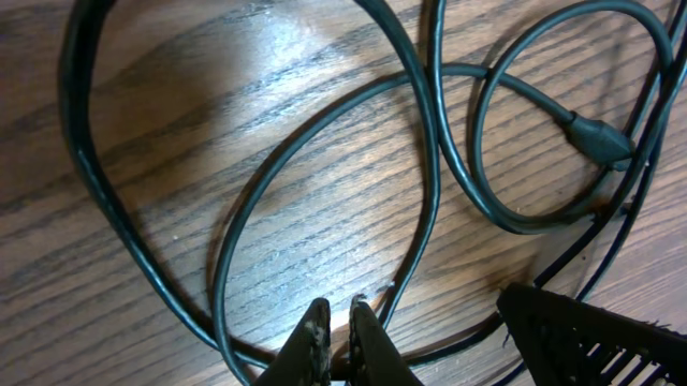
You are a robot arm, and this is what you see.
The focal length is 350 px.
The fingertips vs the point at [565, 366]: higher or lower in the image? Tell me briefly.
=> In the image, the fingertips appear higher than the point at [565, 366].
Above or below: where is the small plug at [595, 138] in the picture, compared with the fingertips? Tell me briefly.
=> The small plug at [595, 138] appears above the fingertips in the picture.
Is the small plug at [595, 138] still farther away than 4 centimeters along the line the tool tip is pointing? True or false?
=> True
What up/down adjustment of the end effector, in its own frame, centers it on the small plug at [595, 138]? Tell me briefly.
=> The gripper should go 2.8 centimeters up.
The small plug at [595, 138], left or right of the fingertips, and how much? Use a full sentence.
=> The TCP must translate sideways to align with the small plug at [595, 138], by 10.9 centimeters right.
